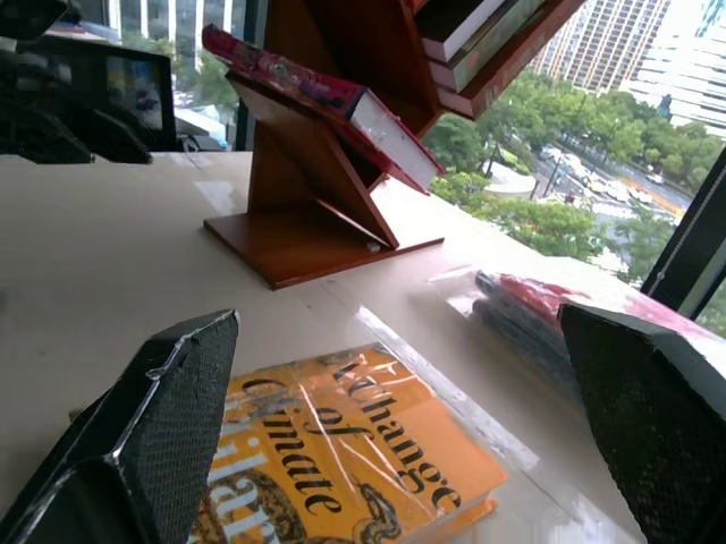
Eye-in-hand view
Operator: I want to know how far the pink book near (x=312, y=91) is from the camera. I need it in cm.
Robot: around 36.4 centimeters
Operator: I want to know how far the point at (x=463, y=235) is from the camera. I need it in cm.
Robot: around 70.9 centimeters
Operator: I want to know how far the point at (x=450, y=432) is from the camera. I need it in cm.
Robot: around 30.0 centimeters
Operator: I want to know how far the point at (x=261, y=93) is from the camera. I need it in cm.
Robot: around 43.9 centimeters
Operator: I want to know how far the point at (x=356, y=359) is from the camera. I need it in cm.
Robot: around 35.0 centimeters
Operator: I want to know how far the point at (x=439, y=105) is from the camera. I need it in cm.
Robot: around 51.0 centimeters
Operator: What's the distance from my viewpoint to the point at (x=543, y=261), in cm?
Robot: around 55.4 centimeters
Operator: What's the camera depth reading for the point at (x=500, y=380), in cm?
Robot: around 40.2 centimeters
